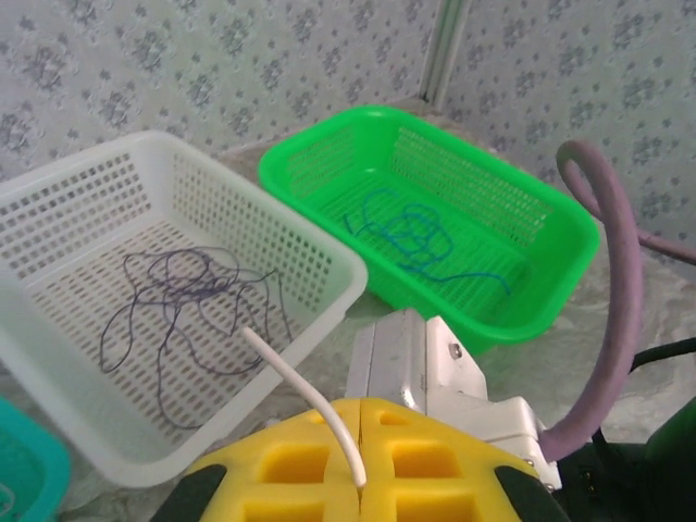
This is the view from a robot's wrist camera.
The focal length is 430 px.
**Need depth of pixel column 185, row 371 from the camera. I need it in centimeters.**
42.1 centimeters

**which of pixel column 587, row 227 and pixel column 426, row 238 does the camera see from farther away**
pixel column 426, row 238

**Depth reading at pixel column 13, row 365, in centimeters?**
30.5 centimeters

**Which has the lower depth value, pixel column 390, row 54 or pixel column 163, row 234?**
pixel column 163, row 234

**Camera-to-pixel column 537, row 190 range, in centimeters?**
53.9 centimeters

**Taking depth into account, what's the distance between pixel column 390, row 54 and pixel column 13, row 365, in centimeters?**
73.9 centimeters

